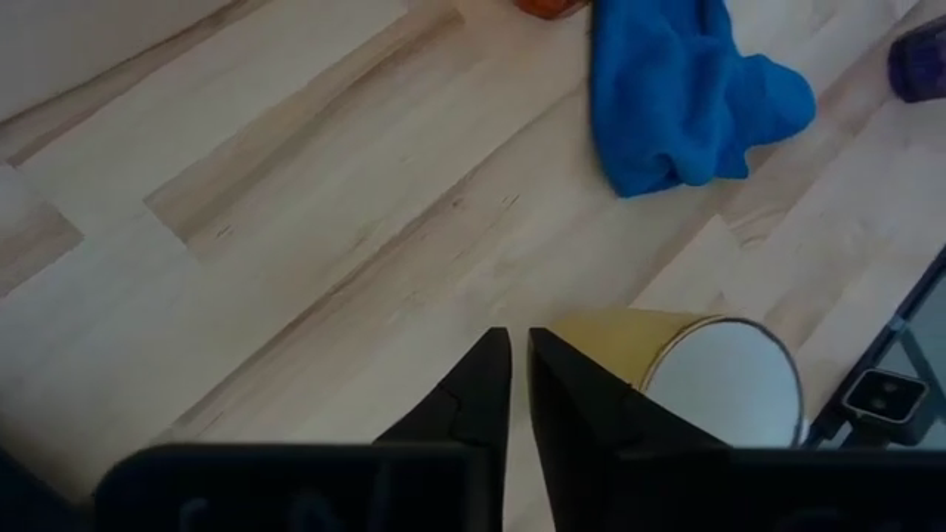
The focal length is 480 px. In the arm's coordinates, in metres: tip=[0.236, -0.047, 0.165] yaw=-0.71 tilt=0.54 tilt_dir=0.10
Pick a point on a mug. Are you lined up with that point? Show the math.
Mug: at (725, 387)
Going straight down, the gripper lands at: (377, 314)
Error right in the picture ≈ 0.128 m
Error up in the picture ≈ -0.029 m
Picture right, in the arm's axes = (cos(yaw), sin(yaw)) = (cos(-0.71), sin(-0.71)) = (0.758, -0.652)
Picture up, in the arm's axes = (-sin(yaw), cos(yaw)) = (0.652, 0.758)
Move = error right × picture right + error up × picture up = 0.128 × (0.758, -0.652) + (-0.029) × (0.652, 0.758) = (0.078, -0.105) m
Goal = tip + move = (0.236, -0.047) + (0.078, -0.105) = (0.314, -0.152) m
Length of the move = √(0.078² + (-0.105)²) = 0.131 m
Lined up (within 0.02 m)? 0.131 ≥ 0.02, so no
